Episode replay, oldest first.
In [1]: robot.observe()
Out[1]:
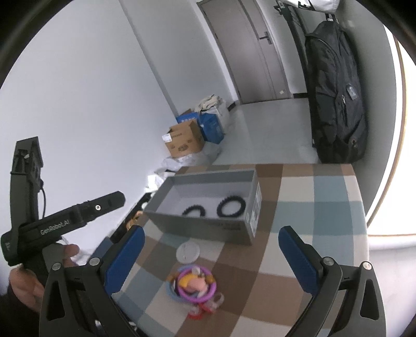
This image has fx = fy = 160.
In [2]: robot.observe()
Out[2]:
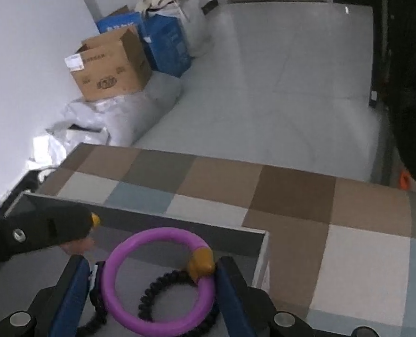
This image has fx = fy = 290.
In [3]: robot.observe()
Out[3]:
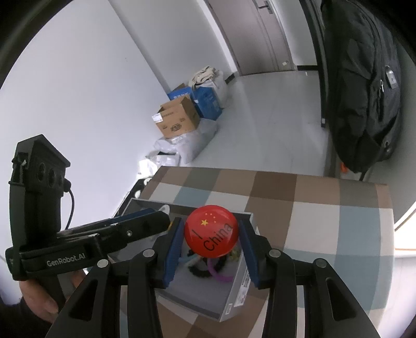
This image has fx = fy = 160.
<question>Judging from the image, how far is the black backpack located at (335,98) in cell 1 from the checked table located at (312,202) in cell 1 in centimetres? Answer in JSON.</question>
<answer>{"result_cm": 27.7}</answer>
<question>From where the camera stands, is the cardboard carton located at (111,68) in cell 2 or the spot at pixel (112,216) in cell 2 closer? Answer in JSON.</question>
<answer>{"result": "spot at pixel (112,216) in cell 2"}</answer>
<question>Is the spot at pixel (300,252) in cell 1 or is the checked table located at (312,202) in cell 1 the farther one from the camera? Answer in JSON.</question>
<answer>{"result": "checked table located at (312,202) in cell 1"}</answer>
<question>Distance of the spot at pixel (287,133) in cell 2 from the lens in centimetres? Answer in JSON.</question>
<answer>{"result_cm": 91.0}</answer>
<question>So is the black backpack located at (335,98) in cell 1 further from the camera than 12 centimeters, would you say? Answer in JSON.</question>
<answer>{"result": true}</answer>
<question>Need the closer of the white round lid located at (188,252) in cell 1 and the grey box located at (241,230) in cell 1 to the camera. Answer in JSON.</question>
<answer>{"result": "grey box"}</answer>
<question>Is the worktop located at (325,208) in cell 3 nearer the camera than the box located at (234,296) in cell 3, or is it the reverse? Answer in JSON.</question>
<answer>{"result": "box"}</answer>
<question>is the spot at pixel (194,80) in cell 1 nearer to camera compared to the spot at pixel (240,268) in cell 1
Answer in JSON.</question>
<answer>{"result": false}</answer>
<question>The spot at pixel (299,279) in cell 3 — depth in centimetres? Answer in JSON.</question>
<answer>{"result_cm": 6.1}</answer>
